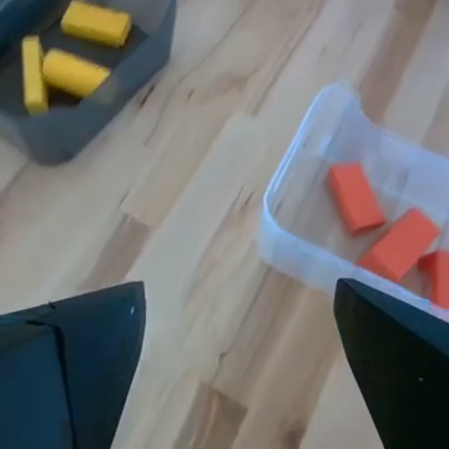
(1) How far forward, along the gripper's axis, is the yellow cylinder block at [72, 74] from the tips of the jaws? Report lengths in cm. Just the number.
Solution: 28.6
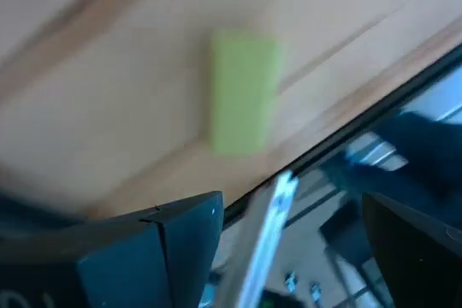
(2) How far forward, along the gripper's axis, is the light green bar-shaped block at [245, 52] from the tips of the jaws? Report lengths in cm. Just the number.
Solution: 5.0
